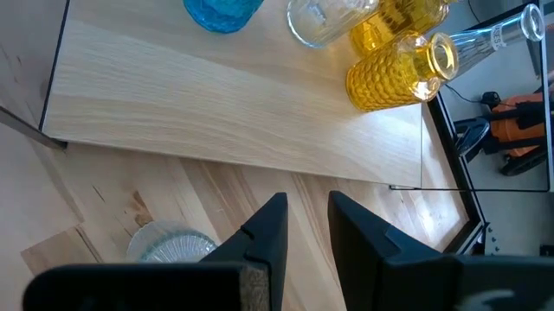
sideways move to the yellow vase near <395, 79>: 4in right
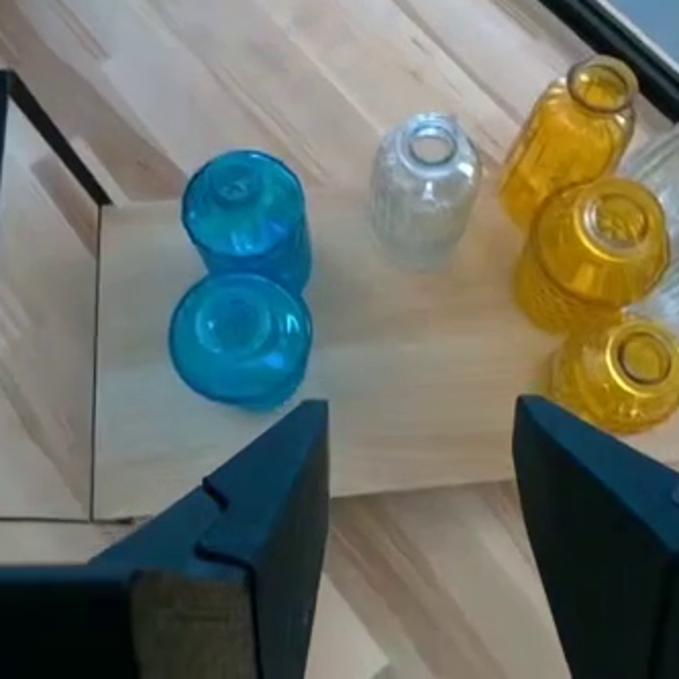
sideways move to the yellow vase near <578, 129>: 4in right
